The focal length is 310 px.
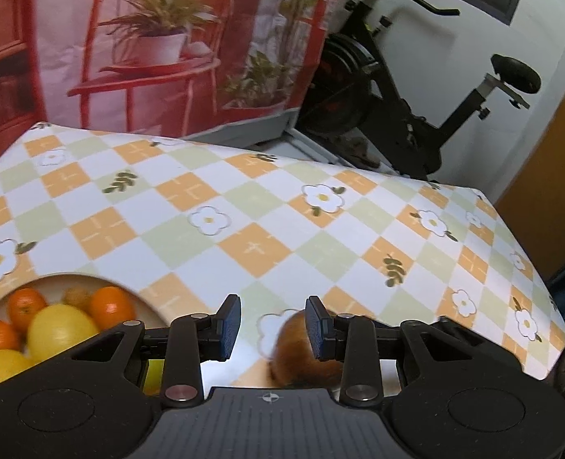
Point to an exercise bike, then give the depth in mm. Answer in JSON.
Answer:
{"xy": [401, 108], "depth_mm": 1000}

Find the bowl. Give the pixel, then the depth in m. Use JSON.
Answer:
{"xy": [56, 278], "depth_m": 0.196}

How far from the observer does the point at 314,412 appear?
5.5cm

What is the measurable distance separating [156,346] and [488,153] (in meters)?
1.525

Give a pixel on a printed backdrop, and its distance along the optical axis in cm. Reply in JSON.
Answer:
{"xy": [154, 55], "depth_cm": 63.7}

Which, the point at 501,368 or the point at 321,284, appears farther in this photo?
the point at 321,284

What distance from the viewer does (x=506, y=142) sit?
108.3 centimetres

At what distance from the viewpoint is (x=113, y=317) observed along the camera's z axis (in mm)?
185

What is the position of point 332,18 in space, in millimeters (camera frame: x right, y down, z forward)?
(216, -877, 1046)

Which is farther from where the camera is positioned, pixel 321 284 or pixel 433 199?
pixel 433 199

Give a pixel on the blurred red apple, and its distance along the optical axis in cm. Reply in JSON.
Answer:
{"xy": [292, 346], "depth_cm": 19.1}

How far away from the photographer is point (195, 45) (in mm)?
707

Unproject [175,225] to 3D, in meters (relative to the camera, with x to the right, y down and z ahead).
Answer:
(-0.110, -0.004, 0.304)

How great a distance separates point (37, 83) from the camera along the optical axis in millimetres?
434

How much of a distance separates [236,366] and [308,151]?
49.30 inches

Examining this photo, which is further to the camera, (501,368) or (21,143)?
(21,143)

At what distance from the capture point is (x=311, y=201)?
1.275 feet

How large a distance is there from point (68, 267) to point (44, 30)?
53.1cm

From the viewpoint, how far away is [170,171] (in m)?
0.360

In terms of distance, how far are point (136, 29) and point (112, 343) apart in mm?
744

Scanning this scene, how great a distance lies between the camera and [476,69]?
1026 mm
